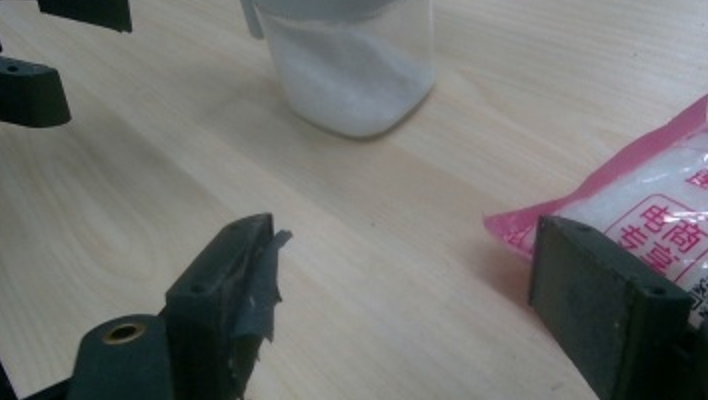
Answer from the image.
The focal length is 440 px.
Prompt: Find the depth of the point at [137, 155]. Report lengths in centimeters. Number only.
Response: 25.7

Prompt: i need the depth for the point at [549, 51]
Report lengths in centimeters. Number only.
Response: 25.6

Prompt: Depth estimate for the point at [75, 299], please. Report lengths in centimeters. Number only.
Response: 19.9

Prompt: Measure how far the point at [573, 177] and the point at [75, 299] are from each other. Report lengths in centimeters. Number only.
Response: 23.4

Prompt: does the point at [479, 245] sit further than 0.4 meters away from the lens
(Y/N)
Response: N

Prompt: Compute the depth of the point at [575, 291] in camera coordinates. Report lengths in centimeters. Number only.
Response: 8.3

